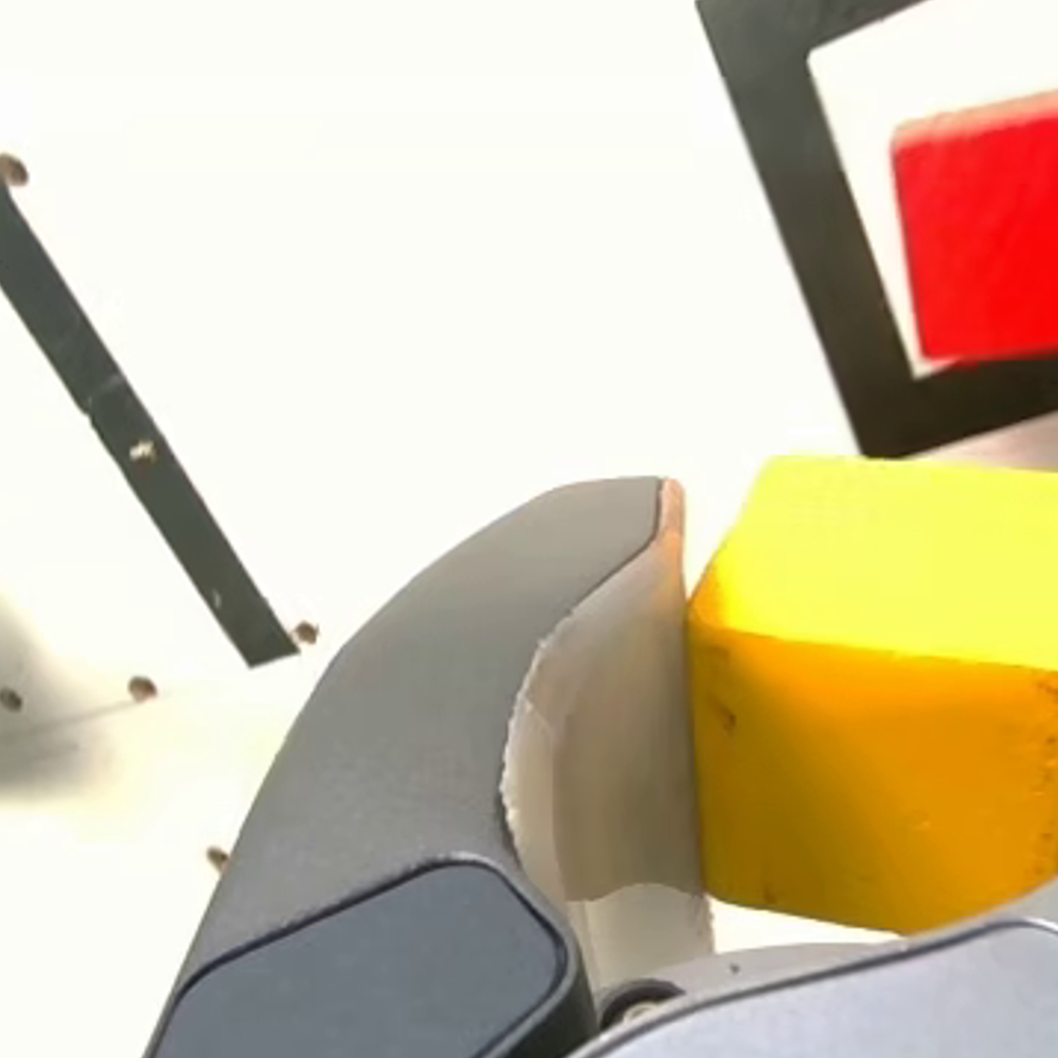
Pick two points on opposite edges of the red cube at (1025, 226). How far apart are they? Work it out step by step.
Physical size ~ 4.3 cm
Endpoints: (1008, 106), (1044, 351)
Size in the image = sqrt((1044 - 1008)**2 + (351 - 106)**2) = 248 px
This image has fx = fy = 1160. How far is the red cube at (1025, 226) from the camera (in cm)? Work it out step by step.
Distance from the camera = focal length * physical size / size in the image = 1160 * 4.3 / 248 = 20.1 cm
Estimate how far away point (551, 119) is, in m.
0.245
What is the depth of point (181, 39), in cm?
25.2
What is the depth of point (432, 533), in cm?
30.1
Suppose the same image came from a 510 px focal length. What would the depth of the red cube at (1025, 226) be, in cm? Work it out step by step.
Distance from the camera = focal length * physical size / size in the image = 510 * 4.3 / 248 = 8.8 cm
